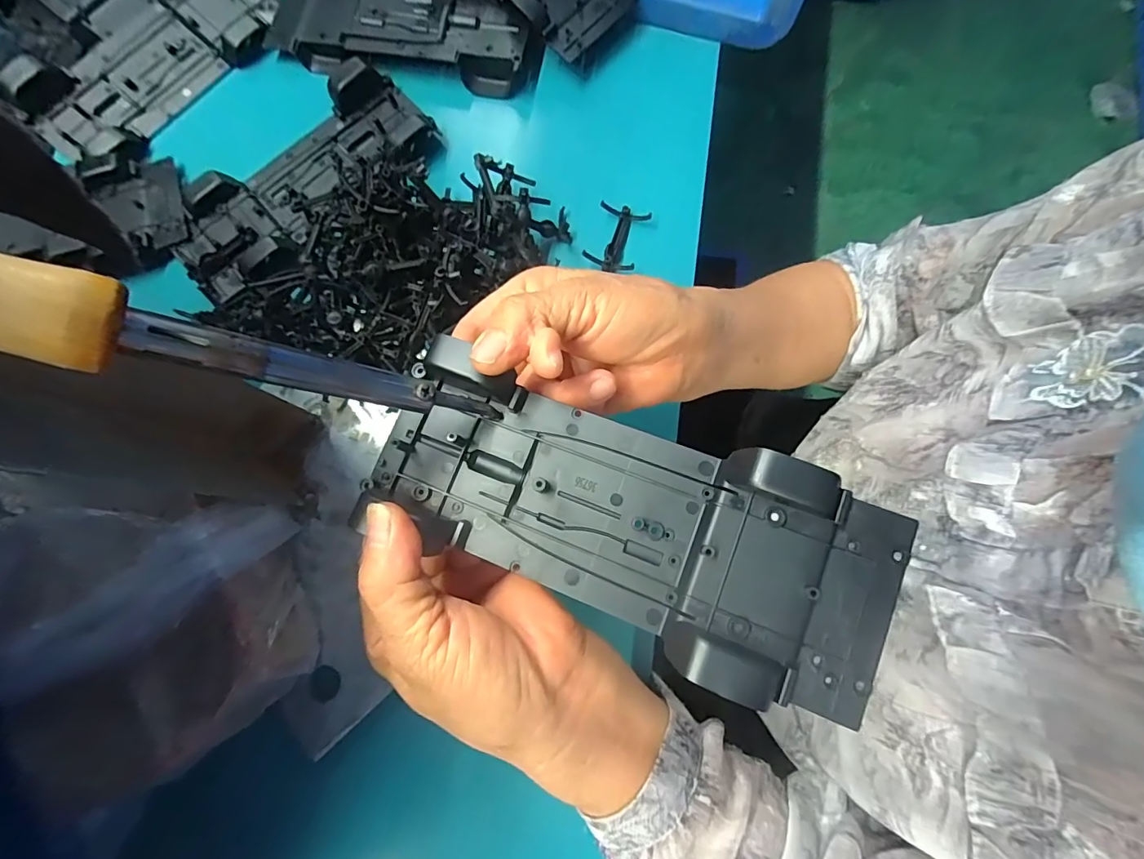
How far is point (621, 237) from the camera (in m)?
0.321
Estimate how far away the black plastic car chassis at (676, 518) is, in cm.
17.6
